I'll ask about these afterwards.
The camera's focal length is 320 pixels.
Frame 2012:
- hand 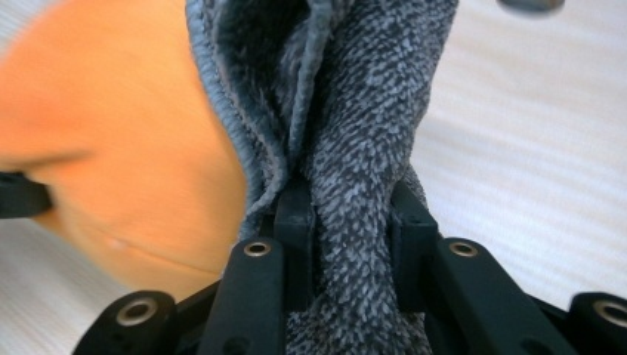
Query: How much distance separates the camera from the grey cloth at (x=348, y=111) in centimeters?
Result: 7.8
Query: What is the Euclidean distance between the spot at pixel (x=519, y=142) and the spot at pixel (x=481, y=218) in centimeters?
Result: 5.8
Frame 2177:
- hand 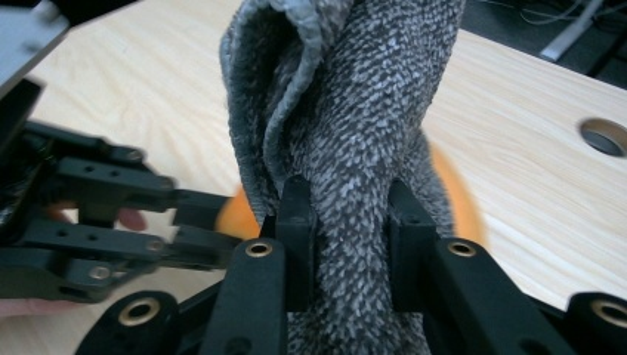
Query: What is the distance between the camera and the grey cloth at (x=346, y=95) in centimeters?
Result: 7.9
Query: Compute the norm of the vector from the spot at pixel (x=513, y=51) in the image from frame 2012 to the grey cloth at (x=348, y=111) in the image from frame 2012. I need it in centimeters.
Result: 21.4
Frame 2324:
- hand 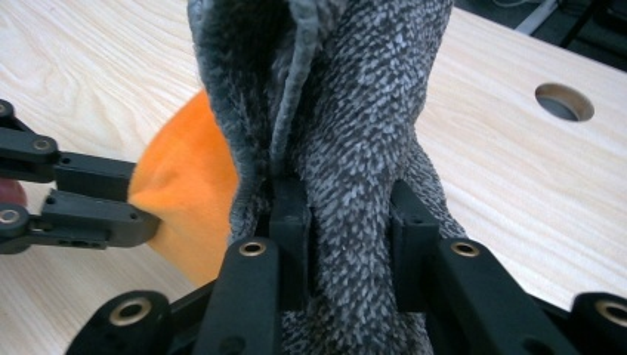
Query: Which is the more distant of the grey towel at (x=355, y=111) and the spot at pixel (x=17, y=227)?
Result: spot at pixel (x=17, y=227)
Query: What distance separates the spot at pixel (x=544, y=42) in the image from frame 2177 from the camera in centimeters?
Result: 145.6
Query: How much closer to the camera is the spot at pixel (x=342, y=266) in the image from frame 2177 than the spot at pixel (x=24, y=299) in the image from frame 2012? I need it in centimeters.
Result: 10.2
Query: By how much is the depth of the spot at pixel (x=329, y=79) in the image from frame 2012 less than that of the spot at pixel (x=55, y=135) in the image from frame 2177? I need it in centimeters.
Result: 6.7
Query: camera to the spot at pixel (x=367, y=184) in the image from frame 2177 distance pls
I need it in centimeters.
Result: 7.6
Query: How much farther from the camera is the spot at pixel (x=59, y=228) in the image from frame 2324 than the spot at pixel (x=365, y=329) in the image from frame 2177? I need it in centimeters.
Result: 4.7
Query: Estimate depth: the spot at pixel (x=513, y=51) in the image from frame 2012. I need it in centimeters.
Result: 22.7
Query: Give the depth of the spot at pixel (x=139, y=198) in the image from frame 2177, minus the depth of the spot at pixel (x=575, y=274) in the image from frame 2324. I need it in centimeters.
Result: -3.7
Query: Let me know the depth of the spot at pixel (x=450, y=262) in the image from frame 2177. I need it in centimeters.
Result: 6.4
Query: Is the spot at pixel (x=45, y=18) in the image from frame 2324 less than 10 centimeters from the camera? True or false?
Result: false
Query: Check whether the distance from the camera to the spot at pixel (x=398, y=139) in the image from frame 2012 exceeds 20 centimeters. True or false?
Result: false
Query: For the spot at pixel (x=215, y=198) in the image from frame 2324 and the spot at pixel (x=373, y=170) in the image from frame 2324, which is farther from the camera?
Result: spot at pixel (x=215, y=198) in the image from frame 2324
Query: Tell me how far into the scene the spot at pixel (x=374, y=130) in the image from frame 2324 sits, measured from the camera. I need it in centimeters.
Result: 7.5
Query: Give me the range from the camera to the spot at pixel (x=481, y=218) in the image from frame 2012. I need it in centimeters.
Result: 17.3
